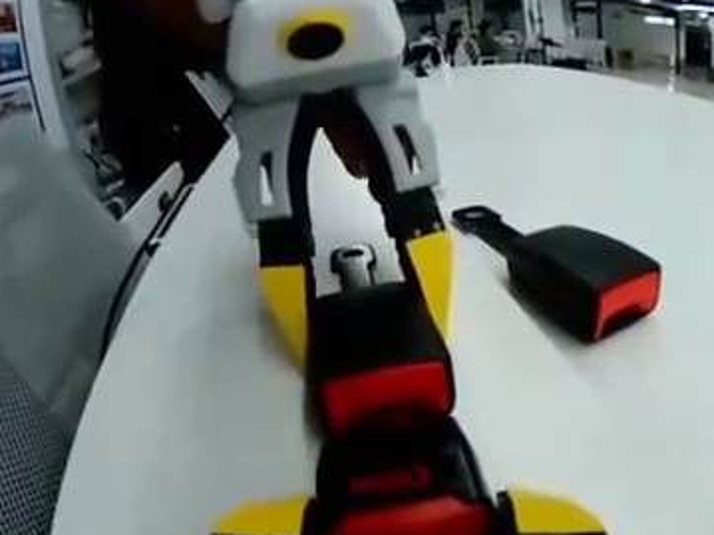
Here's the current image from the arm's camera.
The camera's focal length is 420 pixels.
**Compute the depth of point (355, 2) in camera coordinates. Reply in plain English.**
Depth: 14.0 centimetres.

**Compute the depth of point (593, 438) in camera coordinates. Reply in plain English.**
Depth: 12.6 centimetres.

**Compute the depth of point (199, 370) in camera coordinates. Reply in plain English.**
Depth: 20.2 centimetres.

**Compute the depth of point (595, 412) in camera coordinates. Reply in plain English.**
Depth: 13.6 centimetres.

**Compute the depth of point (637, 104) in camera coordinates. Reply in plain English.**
Depth: 65.7 centimetres.

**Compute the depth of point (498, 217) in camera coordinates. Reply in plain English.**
Depth: 27.7 centimetres.

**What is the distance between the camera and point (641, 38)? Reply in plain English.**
The camera is 425.0 centimetres from point (641, 38).

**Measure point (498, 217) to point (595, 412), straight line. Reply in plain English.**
Roughly 16.8 centimetres.

